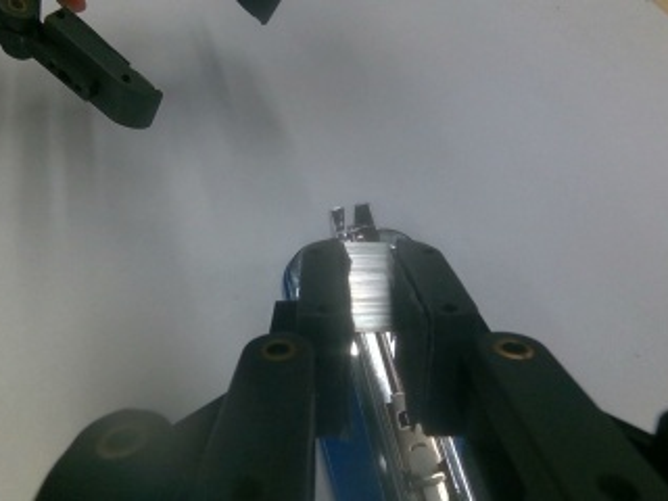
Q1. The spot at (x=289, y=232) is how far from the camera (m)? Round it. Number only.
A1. 0.20

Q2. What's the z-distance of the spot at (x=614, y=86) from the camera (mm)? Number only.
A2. 245

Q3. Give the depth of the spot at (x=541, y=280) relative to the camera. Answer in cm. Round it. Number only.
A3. 19

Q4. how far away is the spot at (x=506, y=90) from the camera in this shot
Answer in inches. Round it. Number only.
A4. 10

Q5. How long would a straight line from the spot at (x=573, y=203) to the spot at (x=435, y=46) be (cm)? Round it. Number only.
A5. 13

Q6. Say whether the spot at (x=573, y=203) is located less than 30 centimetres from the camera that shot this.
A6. Yes.

